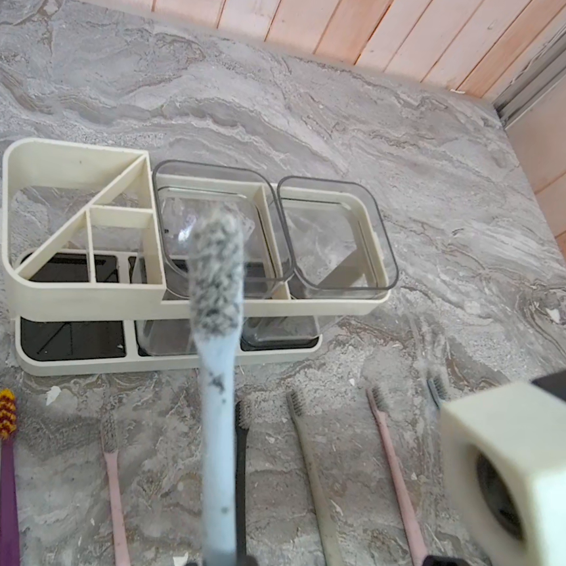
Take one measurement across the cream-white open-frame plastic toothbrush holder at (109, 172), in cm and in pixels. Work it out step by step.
Actual span ≈ 13.0 cm
Edge pixels: (75, 143), (108, 371)
Apparent span = sqrt((108 - 75)^2 + (371 - 143)^2) = 230 px
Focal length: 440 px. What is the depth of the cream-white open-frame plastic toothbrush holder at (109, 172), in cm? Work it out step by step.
Depth = focal length * actual span / apparent span = 440 * 13.0 / 230 = 24.9 cm
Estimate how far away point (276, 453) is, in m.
0.322
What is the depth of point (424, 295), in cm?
43.8
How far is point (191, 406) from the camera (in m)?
0.314
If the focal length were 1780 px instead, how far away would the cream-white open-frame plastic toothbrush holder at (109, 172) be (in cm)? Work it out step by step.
Depth = focal length * actual span / apparent span = 1780 * 13.0 / 230 = 100.6 cm
